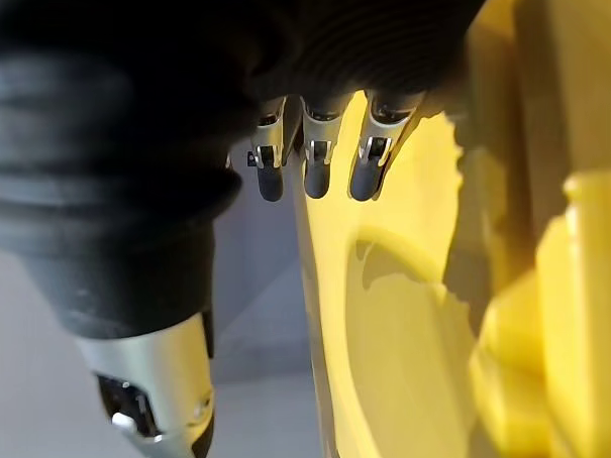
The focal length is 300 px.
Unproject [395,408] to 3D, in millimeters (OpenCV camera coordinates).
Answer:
(53, 106, 177)

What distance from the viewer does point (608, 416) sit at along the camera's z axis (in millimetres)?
61

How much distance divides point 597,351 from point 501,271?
1.15 inches

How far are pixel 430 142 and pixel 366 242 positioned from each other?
0.09 meters

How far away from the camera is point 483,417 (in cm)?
10.2

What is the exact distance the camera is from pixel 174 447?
6.7 centimetres

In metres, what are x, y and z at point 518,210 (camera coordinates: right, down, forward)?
(0.058, -0.005, 0.085)

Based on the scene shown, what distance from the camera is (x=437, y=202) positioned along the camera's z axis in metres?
0.12

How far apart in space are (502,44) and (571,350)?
7.7 cm

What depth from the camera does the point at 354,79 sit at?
0.07m

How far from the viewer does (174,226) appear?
0.05m

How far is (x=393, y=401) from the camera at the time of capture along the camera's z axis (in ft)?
0.59

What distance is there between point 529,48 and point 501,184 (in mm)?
32

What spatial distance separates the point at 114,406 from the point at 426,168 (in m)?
0.12

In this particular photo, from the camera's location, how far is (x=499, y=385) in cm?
9.0

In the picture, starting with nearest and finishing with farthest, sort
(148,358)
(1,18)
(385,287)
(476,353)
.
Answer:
1. (1,18)
2. (148,358)
3. (476,353)
4. (385,287)

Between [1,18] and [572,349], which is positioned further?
[572,349]

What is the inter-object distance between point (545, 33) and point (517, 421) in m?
0.10

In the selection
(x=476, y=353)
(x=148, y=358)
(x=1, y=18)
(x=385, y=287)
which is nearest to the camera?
(x=1, y=18)

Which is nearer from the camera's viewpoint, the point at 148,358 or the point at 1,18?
the point at 1,18

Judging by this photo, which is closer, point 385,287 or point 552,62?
point 552,62

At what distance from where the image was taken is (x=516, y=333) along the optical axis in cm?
8.7

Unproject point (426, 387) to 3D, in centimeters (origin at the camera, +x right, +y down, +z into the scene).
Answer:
(5.7, 7.4, 14.2)
